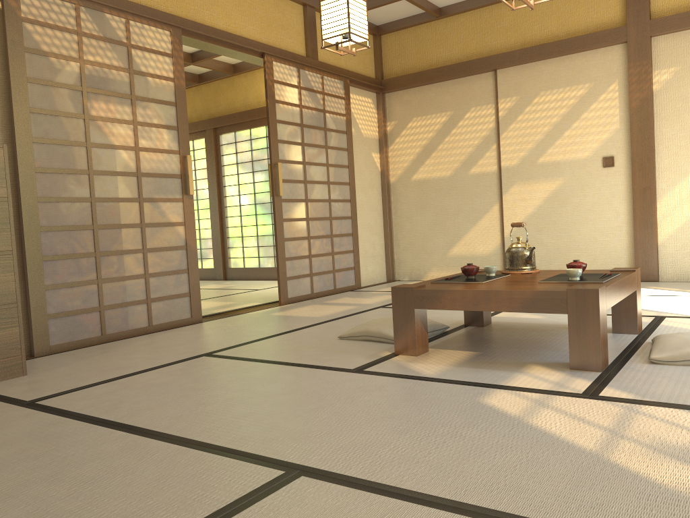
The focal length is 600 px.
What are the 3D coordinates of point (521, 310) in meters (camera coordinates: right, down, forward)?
(0.79, 0.23, 2.67)

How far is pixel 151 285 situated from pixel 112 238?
0.45 metres

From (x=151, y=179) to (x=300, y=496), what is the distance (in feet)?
10.9

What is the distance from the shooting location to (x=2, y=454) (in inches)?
76.1

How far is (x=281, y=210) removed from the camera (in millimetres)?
5475

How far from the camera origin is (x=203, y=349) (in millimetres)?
3509

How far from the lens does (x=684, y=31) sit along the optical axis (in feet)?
17.3

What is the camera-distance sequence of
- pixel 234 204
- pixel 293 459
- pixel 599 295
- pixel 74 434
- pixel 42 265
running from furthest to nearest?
pixel 234 204, pixel 42 265, pixel 599 295, pixel 74 434, pixel 293 459

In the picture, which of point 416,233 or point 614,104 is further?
point 416,233

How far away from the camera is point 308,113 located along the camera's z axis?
584 centimetres

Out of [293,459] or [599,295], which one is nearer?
[293,459]

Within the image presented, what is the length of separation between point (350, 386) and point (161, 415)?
76 centimetres

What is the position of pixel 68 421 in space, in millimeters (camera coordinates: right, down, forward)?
(-1043, 611, 2253)

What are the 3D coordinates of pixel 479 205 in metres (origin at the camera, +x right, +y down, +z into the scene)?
(1.47, -0.59, 6.53)

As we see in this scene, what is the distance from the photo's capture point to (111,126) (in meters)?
4.07

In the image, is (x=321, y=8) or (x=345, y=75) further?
(x=345, y=75)

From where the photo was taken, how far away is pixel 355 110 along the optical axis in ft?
21.9

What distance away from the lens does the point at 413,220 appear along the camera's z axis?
7010mm

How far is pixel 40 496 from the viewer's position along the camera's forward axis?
1.59 m

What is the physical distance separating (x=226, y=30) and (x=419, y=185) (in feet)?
9.31

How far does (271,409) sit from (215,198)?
6879 mm

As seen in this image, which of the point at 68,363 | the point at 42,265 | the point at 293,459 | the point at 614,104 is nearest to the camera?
the point at 293,459

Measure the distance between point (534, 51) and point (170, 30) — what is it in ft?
11.6
